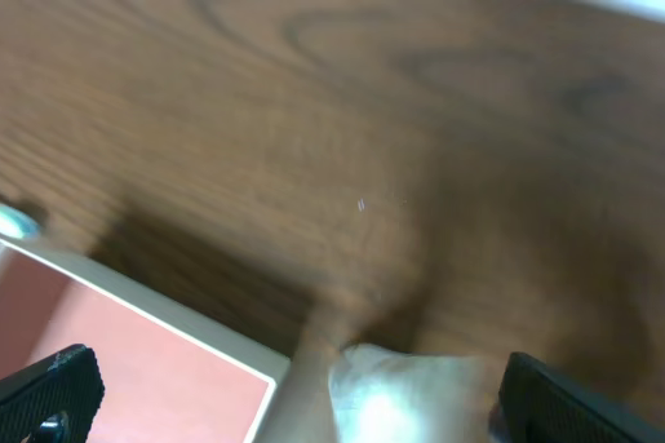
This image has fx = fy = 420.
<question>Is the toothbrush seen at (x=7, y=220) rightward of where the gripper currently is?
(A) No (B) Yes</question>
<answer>A</answer>
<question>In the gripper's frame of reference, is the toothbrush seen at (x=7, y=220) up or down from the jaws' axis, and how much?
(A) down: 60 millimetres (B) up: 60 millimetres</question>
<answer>A</answer>
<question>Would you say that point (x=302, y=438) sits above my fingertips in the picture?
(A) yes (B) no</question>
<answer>B</answer>
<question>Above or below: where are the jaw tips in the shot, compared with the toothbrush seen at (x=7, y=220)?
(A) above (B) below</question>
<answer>B</answer>
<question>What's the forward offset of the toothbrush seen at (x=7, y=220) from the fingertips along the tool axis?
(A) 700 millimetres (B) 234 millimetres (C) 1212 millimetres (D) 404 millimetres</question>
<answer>B</answer>
